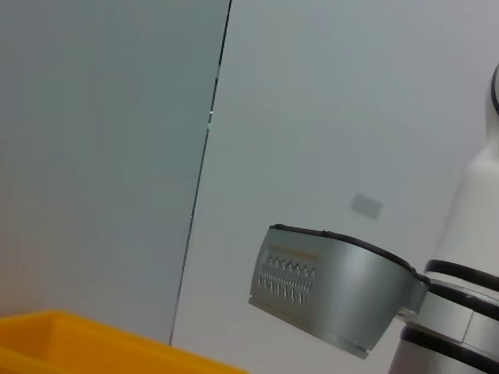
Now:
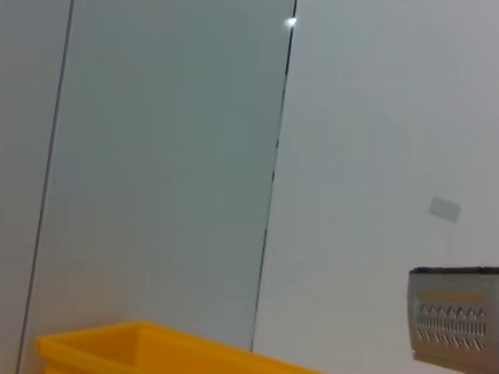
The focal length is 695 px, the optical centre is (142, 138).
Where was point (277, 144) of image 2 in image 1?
[207, 135]
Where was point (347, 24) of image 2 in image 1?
[281, 18]
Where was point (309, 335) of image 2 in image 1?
[228, 328]
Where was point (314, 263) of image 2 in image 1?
[237, 256]
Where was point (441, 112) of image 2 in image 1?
[367, 111]
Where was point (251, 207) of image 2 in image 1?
[177, 198]
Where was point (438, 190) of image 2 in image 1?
[361, 187]
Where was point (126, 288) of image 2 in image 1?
[42, 277]
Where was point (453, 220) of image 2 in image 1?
[374, 216]
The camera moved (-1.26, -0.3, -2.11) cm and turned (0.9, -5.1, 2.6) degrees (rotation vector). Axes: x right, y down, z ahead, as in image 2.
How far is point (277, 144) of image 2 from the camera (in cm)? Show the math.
Match in image 1: (207, 135)
Lens distortion: small
Corrected for the turn = (207, 135) rotated by (-0.9, 5.1, -2.6) degrees = (270, 142)
Shift in x = 270 - 277 = -7 px, too small to triangulate
Depth by eye: about 87.6 cm
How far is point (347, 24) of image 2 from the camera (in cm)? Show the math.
Match in image 1: (281, 18)
Lens distortion: small
Corrected for the turn = (281, 18) rotated by (-0.9, 5.1, -2.6) degrees = (341, 19)
Shift in x = 341 - 347 = -6 px, too small to triangulate
Depth by eye: about 85.0 cm
